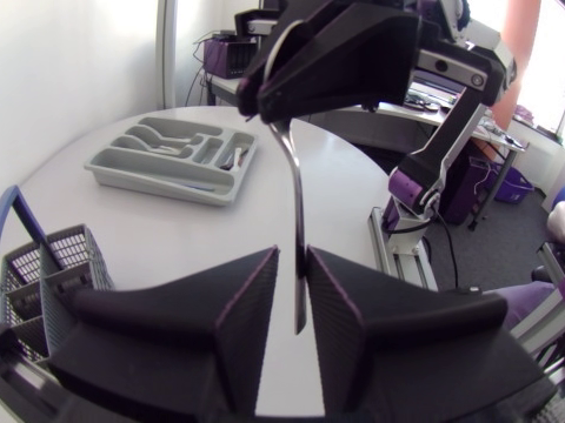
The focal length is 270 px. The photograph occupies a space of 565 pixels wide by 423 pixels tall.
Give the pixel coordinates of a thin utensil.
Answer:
[300,214]

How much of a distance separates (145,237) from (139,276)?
0.268ft

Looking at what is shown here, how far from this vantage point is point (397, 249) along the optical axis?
1.325 ft

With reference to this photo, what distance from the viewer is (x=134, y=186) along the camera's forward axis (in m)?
0.49

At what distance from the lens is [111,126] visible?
73.5 cm

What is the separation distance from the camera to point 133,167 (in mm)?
545

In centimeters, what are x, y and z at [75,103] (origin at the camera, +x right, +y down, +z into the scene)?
(-68.6, -33.4, 62.8)

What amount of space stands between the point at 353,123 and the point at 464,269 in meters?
1.45

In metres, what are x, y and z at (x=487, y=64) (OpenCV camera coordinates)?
(0.100, -0.070, 0.085)

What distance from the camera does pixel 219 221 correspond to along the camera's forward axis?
1.558ft

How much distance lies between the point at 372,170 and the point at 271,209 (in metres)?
0.33

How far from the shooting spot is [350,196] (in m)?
0.58

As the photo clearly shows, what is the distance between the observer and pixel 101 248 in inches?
15.11

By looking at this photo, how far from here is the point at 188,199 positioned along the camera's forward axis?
1.613ft

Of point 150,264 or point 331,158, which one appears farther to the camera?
point 331,158

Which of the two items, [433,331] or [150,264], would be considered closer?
[433,331]

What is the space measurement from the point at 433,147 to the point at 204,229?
41.0 centimetres

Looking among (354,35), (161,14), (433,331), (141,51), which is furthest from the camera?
(141,51)
